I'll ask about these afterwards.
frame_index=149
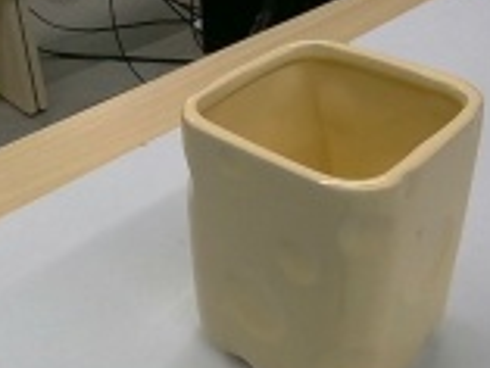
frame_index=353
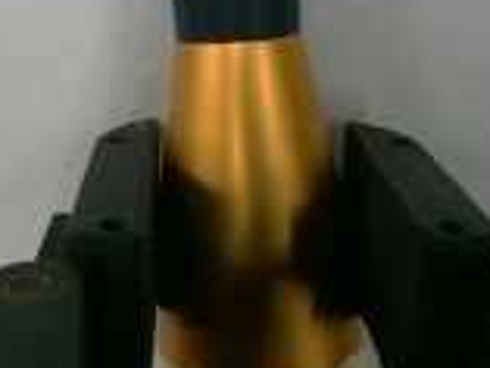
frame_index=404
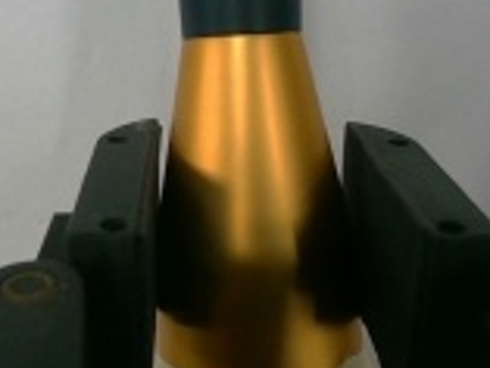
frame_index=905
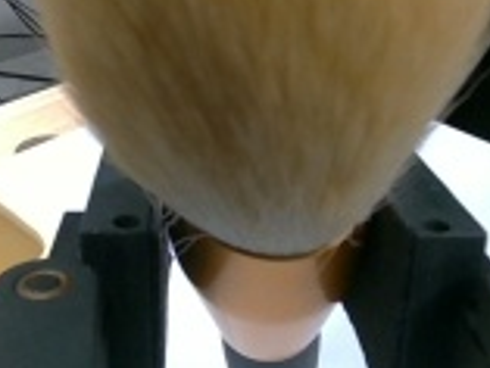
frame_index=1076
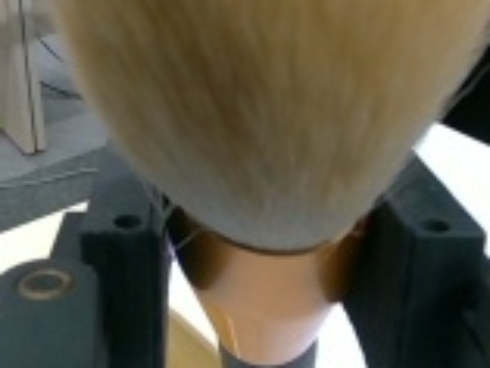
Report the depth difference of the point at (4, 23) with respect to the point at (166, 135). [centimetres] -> The point at (4, 23) sits deeper in the scene than the point at (166, 135), by 146.3cm.
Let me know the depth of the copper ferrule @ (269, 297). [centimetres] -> Relative to the camera, the copper ferrule @ (269, 297) sits at a depth of 8.5cm.
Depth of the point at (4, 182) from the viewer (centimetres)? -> Along the camera's viewing axis, the point at (4, 182) is 162.3cm out.
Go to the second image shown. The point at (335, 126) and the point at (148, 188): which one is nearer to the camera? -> From the camera's viewpoint, the closer of the point at (335, 126) and the point at (148, 188) is the point at (148, 188).
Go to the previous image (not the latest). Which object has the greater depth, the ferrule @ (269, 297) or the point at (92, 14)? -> When the ferrule @ (269, 297) and the point at (92, 14) are compared by camera distance, the farther is the ferrule @ (269, 297).
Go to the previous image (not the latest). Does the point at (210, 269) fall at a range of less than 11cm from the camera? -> yes
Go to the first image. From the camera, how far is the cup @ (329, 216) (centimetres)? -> The distance from the camera to the cup @ (329, 216) comes out to 19.5cm.
